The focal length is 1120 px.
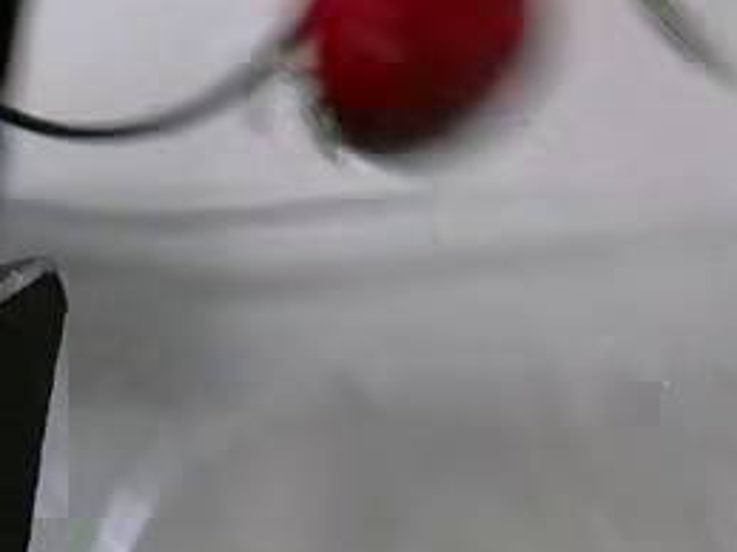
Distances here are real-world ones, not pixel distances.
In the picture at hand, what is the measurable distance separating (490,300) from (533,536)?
3.05 inches

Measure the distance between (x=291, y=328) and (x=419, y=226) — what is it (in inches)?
2.15

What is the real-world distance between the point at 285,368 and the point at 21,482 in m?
0.23

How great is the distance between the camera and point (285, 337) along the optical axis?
33.1cm

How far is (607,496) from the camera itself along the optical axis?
287mm

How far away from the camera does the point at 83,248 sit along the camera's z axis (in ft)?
1.18

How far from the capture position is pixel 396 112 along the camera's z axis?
0.365 feet

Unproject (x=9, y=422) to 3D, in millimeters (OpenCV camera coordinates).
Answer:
(-27, 11, 85)

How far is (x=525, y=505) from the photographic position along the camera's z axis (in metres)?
0.29

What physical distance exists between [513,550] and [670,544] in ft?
0.12

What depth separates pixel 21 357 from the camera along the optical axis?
0.09 m

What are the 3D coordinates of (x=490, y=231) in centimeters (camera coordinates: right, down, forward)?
(3.8, -1.4, 35.0)

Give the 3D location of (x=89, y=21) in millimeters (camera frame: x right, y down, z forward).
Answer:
(-114, -104, 447)

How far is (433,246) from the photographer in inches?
13.73

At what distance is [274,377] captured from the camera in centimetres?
32.2

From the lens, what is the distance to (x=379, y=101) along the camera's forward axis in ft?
0.36
